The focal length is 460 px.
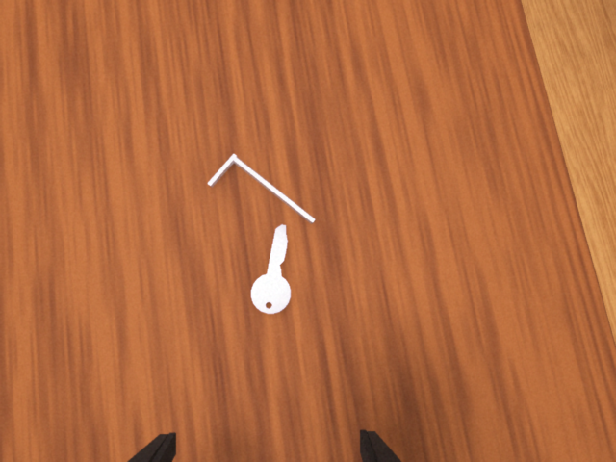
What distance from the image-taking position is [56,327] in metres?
0.260

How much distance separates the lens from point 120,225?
0.889 feet

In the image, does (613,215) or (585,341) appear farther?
(613,215)

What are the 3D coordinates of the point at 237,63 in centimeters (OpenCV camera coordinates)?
(-4.5, -10.7, 29.1)

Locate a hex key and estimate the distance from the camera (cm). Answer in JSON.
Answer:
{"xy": [263, 183], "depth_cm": 27.3}

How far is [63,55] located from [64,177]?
81mm

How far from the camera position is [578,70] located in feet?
4.061

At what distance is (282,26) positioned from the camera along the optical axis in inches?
11.64

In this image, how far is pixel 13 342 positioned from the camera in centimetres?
25.8

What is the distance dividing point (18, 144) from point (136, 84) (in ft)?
0.262

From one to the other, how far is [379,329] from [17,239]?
21.8 centimetres

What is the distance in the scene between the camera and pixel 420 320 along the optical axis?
0.859ft

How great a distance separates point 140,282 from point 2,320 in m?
0.080

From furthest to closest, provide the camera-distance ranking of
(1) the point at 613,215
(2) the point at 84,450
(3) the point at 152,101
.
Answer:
(1) the point at 613,215 > (3) the point at 152,101 > (2) the point at 84,450

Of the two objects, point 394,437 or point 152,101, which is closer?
point 394,437

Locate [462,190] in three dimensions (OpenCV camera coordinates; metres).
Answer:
(0.093, -0.025, 0.276)

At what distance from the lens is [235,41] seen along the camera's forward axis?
293 mm

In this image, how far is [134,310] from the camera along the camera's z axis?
0.859 ft
